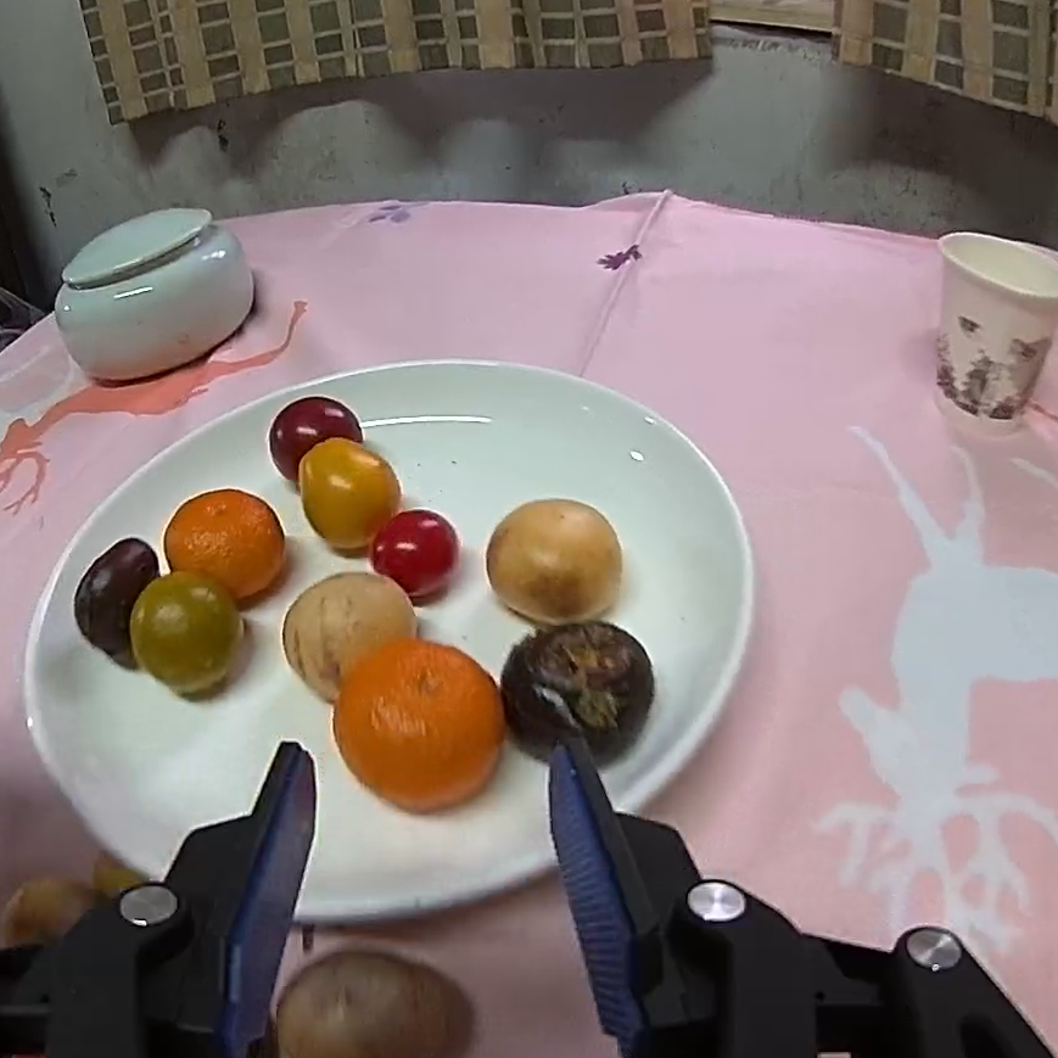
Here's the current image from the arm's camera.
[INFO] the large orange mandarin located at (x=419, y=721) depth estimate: 19 cm.
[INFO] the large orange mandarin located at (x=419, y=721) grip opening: 5 cm.
